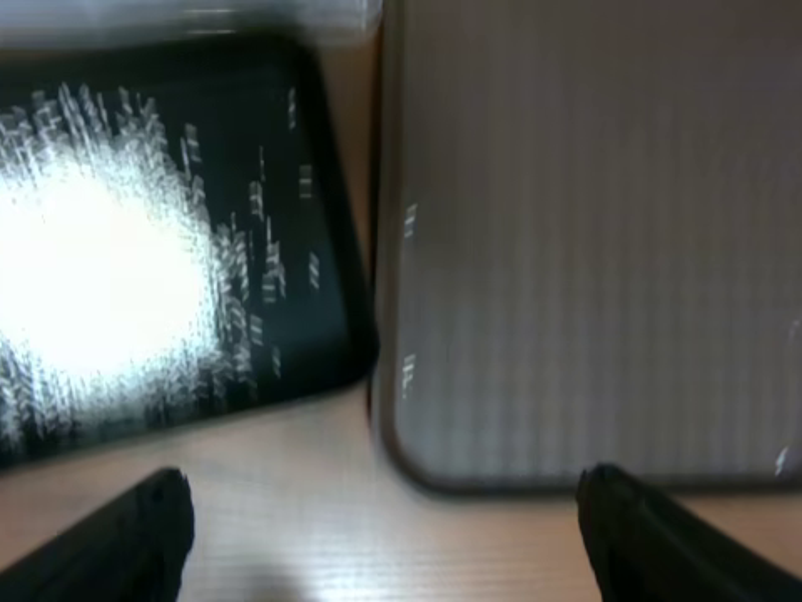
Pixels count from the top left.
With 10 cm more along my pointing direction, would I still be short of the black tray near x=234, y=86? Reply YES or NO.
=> YES
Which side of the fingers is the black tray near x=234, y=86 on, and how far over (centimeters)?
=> Roughly 7.8 cm left for the black tray near x=234, y=86.
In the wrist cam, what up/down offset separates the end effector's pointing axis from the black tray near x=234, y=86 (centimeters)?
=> Around 4.9 cm up, I think.
